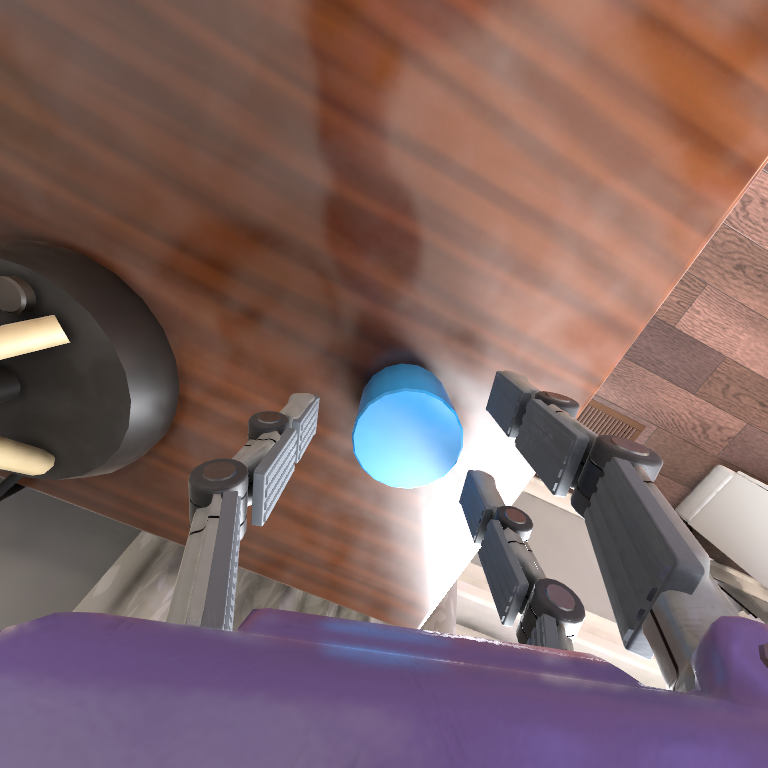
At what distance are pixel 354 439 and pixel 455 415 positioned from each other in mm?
46

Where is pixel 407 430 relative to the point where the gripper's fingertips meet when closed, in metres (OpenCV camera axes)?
(0.004, -0.006, -0.001)

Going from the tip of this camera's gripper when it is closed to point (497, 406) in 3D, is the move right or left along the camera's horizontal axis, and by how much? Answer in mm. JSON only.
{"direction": "right", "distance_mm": 43}

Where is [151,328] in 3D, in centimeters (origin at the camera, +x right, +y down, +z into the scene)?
(-12.1, -2.9, 16.8)

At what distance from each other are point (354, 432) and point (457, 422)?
4.6 centimetres

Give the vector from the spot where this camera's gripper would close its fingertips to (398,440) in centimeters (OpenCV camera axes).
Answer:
(0.0, -0.1, 0.1)

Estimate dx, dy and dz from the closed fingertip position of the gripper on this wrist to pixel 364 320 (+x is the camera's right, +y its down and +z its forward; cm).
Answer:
(-1.7, -6.1, 2.8)

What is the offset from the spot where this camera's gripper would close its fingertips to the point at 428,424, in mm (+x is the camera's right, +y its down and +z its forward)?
(13, -9, -2)

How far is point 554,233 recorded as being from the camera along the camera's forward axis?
0.157 m

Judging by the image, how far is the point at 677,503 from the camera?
104.2cm

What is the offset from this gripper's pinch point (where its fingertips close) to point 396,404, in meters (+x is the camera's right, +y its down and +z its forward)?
(-0.001, -0.018, -0.004)

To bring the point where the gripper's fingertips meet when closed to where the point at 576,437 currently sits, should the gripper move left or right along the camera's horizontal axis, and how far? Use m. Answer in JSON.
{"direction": "right", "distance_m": 0.046}

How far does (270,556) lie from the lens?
0.224 m

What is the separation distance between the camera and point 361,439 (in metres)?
0.146

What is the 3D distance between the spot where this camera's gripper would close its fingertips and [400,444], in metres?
0.002

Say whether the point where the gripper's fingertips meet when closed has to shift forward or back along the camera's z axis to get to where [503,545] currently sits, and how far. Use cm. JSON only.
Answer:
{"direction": "back", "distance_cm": 2.5}

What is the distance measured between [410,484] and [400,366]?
6.1 cm

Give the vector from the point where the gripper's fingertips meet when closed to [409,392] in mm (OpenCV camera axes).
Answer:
(5, -23, -6)

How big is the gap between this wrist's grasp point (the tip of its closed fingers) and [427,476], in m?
0.023

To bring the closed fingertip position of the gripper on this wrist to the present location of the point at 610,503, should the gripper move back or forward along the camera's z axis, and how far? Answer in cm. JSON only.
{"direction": "back", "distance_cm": 7.3}
